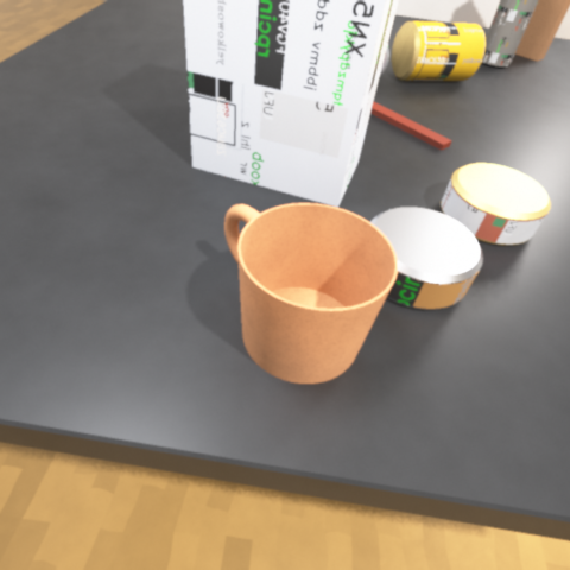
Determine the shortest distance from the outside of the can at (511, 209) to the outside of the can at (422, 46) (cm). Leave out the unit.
26
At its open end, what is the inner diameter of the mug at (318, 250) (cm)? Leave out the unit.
8
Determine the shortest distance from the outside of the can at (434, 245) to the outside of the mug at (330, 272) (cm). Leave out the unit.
3
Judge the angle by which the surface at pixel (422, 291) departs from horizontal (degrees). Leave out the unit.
90
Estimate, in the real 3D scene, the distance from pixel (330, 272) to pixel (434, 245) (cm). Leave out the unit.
8
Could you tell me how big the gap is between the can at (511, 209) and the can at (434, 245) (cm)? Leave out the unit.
4
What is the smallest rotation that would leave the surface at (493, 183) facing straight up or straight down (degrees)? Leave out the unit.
0
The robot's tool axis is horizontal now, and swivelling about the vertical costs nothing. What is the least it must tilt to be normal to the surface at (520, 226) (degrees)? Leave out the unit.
0
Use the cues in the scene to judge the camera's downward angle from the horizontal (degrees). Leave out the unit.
45
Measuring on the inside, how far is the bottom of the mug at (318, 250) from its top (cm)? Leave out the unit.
7
